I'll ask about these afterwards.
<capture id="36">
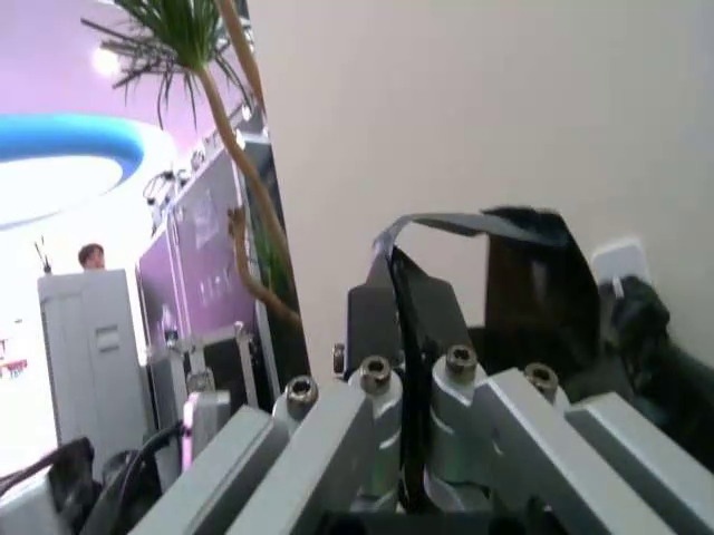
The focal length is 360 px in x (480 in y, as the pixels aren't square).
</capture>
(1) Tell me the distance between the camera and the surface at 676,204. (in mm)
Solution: 371 mm.
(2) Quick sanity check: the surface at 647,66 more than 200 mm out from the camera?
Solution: Yes.
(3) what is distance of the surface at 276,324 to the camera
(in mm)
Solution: 1544 mm.
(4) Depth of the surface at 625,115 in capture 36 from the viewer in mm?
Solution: 394 mm.
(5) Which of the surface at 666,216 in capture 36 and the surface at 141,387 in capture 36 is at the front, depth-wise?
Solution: The surface at 666,216 in capture 36.
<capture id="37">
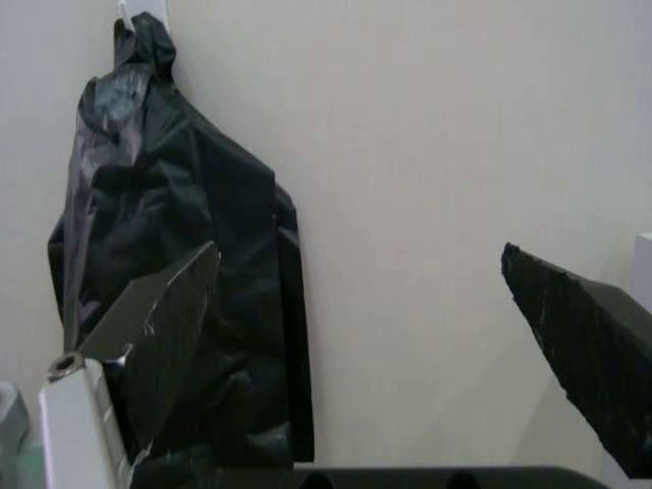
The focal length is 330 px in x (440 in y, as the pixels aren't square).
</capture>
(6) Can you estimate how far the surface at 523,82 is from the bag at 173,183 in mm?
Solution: 368 mm.
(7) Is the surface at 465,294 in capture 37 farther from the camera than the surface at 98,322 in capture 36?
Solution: No.
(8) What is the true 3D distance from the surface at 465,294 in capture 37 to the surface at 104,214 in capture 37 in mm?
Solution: 397 mm.
